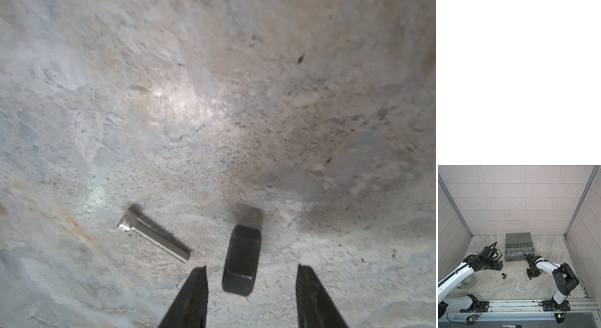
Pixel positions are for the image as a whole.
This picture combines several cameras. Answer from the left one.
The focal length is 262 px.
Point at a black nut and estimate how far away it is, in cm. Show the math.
Position in the image: (241, 259)
Opposite edges: (226, 257), (258, 263)
Size in the image = sqrt((258 - 226)^2 + (263 - 257)^2) = 33 px
Physical size ≈ 1.2 cm
Depth = focal length * physical size / size in the image = 262 * 1.2 / 33 = 9.5 cm
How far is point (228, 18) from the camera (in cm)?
7.4
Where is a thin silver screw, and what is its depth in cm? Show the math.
Position in the image: (155, 239)
Opposite edges: (121, 217), (188, 251)
Size in the image = sqrt((188 - 121)^2 + (251 - 217)^2) = 75 px
Physical size ≈ 3.4 cm
Depth = focal length * physical size / size in the image = 262 * 3.4 / 75 = 11.9 cm
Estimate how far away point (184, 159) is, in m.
0.099
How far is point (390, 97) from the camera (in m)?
0.077
